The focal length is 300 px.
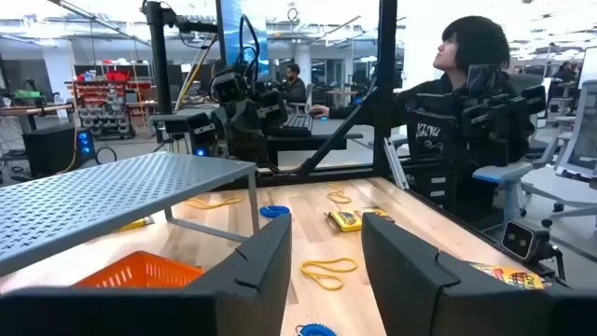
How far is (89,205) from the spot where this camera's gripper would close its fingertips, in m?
0.298

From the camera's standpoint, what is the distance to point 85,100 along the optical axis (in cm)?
423.0

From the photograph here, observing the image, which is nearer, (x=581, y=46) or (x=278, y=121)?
(x=278, y=121)

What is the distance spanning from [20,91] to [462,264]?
5.602m

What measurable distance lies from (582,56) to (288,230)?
15.282ft

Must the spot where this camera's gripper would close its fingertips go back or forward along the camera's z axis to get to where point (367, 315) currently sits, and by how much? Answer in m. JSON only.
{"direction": "forward", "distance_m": 0.224}

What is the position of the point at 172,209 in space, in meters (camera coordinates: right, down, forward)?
(-0.275, 0.082, 0.642)

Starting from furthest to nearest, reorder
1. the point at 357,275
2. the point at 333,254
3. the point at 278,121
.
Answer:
the point at 278,121 → the point at 333,254 → the point at 357,275

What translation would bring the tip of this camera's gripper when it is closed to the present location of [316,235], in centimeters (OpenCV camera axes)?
(1.6, 9.1, 40.8)

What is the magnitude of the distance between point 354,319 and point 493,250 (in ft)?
0.876

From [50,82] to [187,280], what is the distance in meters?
5.305

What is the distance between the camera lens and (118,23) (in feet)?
13.319

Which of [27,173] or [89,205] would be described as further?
[27,173]

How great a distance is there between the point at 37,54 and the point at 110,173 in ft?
17.096

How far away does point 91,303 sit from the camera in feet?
0.114

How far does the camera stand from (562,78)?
342.2cm

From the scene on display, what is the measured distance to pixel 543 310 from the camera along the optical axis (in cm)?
3.7

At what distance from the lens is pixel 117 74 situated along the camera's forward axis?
415.4cm

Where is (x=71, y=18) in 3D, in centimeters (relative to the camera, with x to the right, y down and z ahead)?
(-306.6, -203.9, 398.6)

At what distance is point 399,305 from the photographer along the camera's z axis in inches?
3.02

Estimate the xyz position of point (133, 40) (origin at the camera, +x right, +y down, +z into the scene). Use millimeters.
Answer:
(-2300, -1793, 4113)

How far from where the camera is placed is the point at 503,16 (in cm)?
355.2

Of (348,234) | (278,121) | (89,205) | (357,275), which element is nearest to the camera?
(89,205)

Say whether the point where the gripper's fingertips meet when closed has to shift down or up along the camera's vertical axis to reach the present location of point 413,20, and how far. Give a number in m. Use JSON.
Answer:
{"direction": "up", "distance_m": 1.909}

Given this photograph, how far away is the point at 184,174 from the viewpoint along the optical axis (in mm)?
409

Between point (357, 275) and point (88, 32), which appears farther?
point (88, 32)

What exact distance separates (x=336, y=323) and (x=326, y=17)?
4.430 metres
